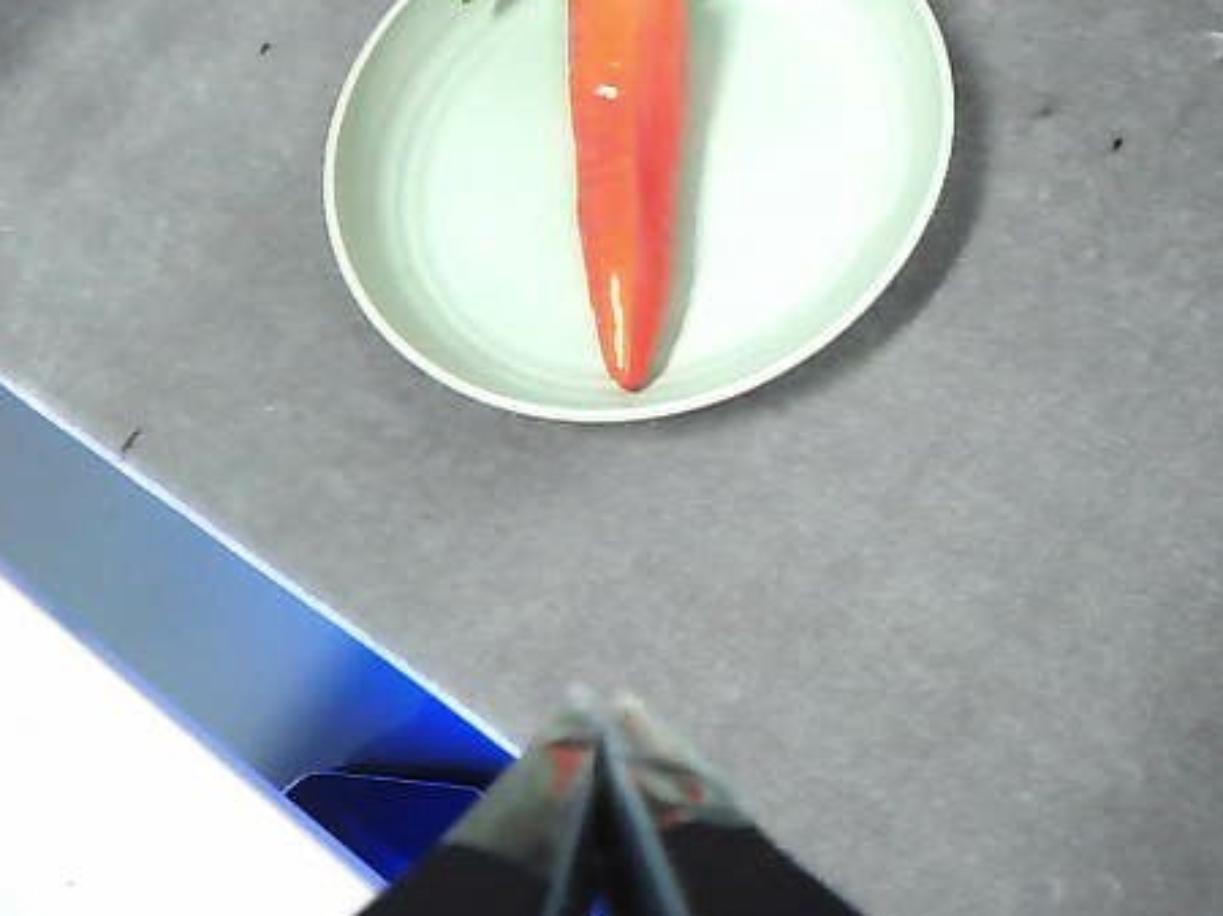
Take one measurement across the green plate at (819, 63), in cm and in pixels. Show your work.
Real size ≈ 19.6 cm
Opposite edges: (328, 210), (952, 100)
Size in pixels = √((952 − 328)² + (210 − 100)²) = 634 px
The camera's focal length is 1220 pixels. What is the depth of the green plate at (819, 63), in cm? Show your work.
Distance = focal length × real size / size in pixels = 1220 × 19.6 / 634 = 37.7 cm
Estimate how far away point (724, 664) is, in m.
0.347
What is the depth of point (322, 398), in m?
0.401
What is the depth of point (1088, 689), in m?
0.325
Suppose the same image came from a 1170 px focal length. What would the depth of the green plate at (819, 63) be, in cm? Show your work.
Distance = focal length × real size / size in pixels = 1170 × 19.6 / 634 = 36.2 cm
